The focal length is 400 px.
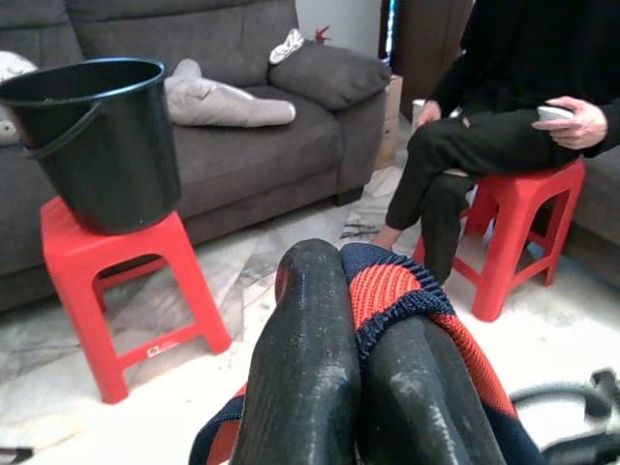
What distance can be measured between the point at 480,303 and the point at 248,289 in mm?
694

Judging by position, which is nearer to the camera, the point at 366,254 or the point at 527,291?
the point at 366,254

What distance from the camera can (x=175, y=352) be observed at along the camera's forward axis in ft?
3.462

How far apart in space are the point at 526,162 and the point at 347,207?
0.785 metres

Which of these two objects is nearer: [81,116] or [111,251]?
[81,116]

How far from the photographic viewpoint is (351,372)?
0.056m

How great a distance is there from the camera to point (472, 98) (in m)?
1.053

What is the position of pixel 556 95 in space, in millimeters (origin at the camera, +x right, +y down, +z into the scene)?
(557, -319, 890)

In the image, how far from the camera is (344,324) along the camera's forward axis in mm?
61

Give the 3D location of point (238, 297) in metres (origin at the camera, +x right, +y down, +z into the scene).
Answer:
(-0.226, 0.194, 1.208)

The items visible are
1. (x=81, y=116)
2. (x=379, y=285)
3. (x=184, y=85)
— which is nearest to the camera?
(x=379, y=285)

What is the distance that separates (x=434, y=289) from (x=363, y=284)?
1.3 cm

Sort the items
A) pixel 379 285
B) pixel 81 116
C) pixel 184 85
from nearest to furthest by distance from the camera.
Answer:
pixel 379 285 → pixel 81 116 → pixel 184 85

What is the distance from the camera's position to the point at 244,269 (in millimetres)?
1306

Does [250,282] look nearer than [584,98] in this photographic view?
No

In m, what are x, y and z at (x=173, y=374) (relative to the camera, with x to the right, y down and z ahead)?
(-0.354, 0.356, 1.003)

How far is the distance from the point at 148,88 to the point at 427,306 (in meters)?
0.776

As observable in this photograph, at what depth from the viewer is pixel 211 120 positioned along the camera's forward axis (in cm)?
119.6

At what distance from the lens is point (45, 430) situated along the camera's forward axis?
35.09 inches

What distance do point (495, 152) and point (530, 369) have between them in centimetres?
57.5

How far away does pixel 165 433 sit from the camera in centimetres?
88.8

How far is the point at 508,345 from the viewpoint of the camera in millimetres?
1078

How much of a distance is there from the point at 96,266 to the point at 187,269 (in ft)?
0.622
